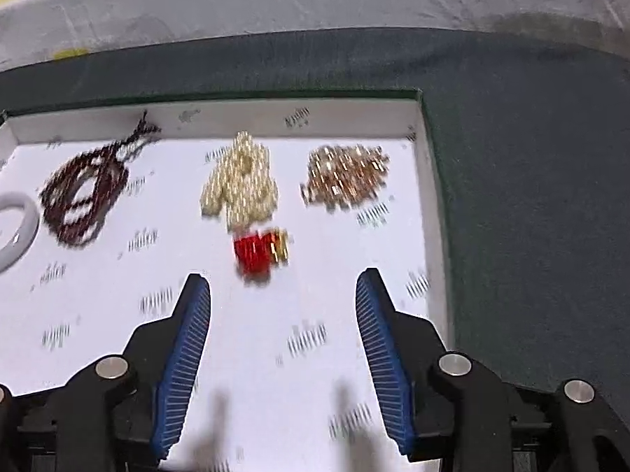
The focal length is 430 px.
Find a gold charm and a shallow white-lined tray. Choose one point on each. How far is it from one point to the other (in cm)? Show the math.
Gold charm: pixel (346, 175), depth: about 23.3 cm
Shallow white-lined tray: pixel (283, 412), depth: about 15.3 cm
Gap across the image: about 10.1 cm
Depth gap = 23.3 - 15.3 = 8.0 cm
Total distance = sqrt(gap across the image^2 + depth gap^2) = sqrt(10.1^2 + 8.0^2) = 12.9 cm
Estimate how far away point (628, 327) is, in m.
0.148
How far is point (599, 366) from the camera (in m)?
0.139
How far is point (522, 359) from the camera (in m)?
0.152
